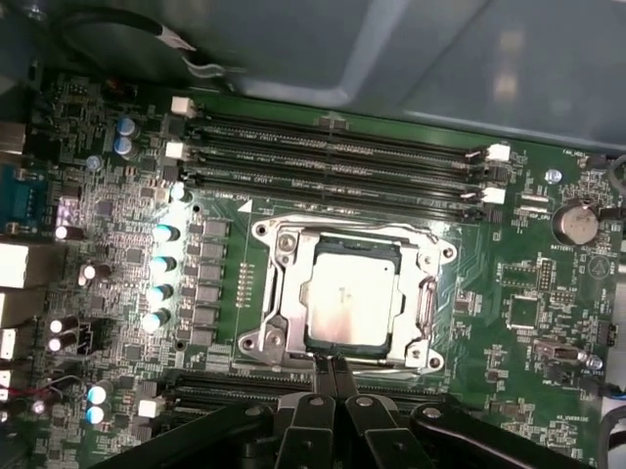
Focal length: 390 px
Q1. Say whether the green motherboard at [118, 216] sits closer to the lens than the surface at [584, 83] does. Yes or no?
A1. No

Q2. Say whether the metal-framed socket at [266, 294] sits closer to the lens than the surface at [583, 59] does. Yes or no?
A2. No

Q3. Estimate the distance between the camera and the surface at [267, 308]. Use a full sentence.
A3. The distance from the camera to the surface at [267, 308] is 18.8 centimetres.

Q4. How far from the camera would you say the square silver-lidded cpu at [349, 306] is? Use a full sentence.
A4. The square silver-lidded cpu at [349, 306] appears at a camera distance of 18.8 centimetres.

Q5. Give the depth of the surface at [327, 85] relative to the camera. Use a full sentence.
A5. From where the picture was taken, the surface at [327, 85] is about 18.0 centimetres away.

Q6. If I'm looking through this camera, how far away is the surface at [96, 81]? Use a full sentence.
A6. From where the picture was taken, the surface at [96, 81] is about 18.6 centimetres away.

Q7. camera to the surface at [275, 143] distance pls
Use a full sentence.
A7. By my estimate, the surface at [275, 143] is 18.9 centimetres from the camera.

